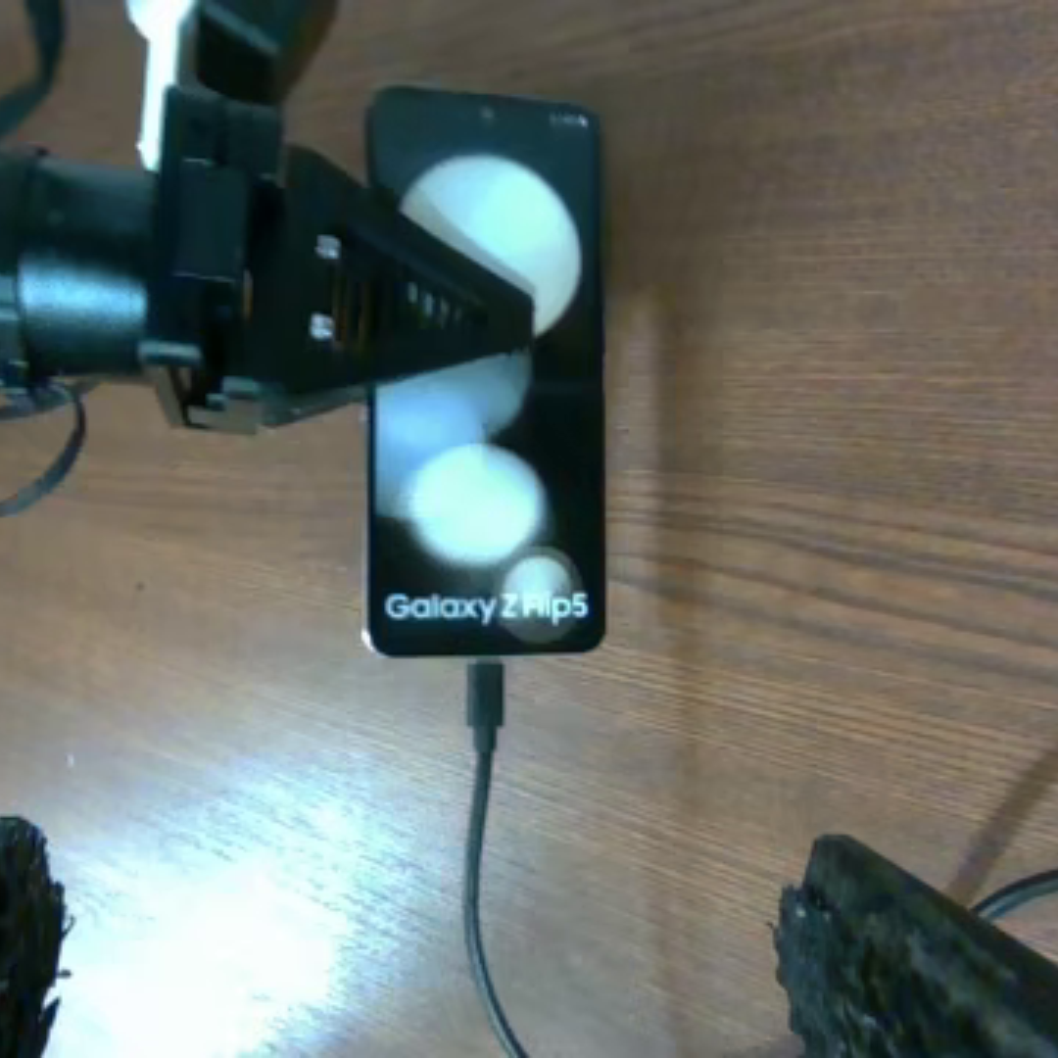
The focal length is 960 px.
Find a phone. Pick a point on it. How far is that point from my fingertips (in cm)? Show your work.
Where the fingertips would meet: pixel (430, 876), depth ~ 9.5 cm
Phone: pixel (483, 562), depth ~ 26.9 cm
Forward = object depth - fingertip depth = 26.9 - 9.5 = 17.4 cm
Right of the fingertips ~ 1.5 cm
Down from the fingertips ~ -2.4 cm
Total distance = sqrt(forward**2 + right**2 + down**2) = sqrt(17.4**2 + 1.5**2 + (-2.4)**2) = 17.6 cm
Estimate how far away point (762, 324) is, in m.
0.27
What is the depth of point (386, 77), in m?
0.37
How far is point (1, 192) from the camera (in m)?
0.22
